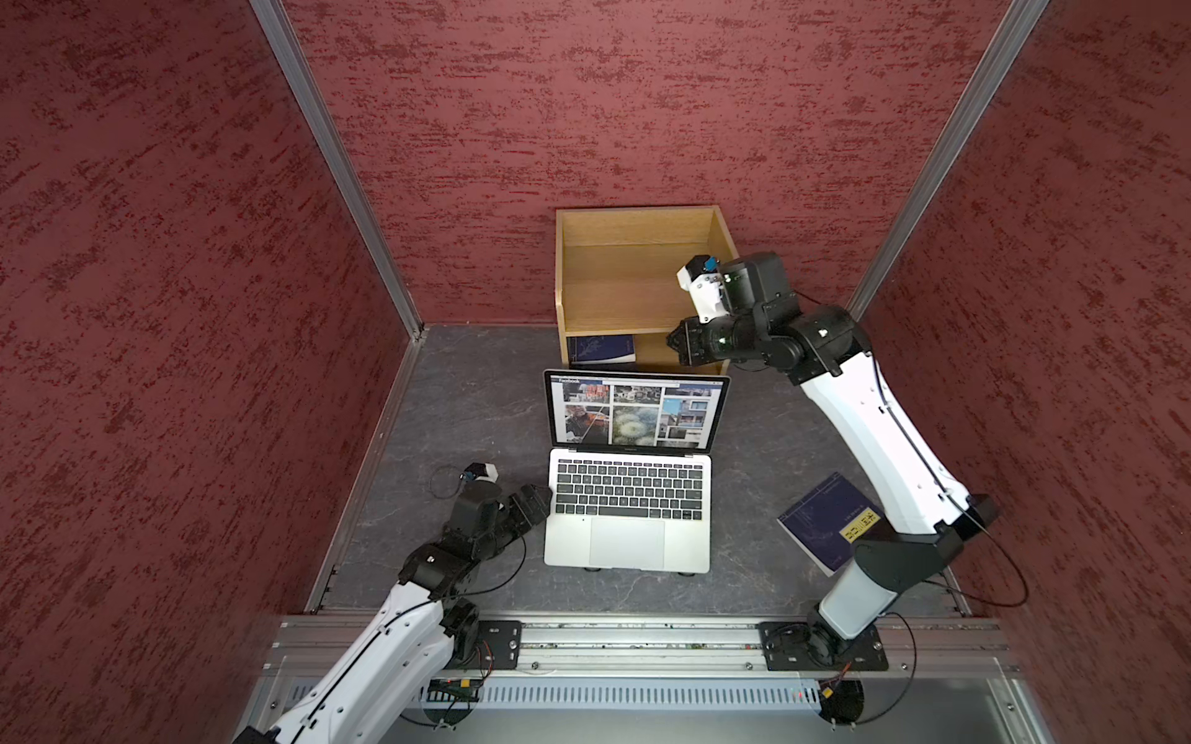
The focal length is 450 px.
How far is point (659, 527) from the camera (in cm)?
83.8
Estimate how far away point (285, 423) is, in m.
0.78
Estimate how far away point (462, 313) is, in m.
1.24
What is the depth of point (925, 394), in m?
0.96
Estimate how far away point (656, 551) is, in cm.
83.4
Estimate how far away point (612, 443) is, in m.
0.84
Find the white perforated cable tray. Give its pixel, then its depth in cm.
(490, 692), 71.9 cm
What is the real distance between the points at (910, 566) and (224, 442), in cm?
89.1
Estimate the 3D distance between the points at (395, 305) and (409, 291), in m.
0.05
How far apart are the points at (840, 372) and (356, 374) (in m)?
0.96
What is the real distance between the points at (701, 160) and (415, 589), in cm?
88.8
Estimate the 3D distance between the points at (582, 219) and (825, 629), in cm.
80.5
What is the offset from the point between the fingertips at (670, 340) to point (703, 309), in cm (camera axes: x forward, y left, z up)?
-9.8, -3.2, 3.5
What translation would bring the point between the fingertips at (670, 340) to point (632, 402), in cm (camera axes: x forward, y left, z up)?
5.5, 5.7, -10.1
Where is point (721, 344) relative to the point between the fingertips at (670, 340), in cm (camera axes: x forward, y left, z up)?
-13.0, -4.9, -1.4
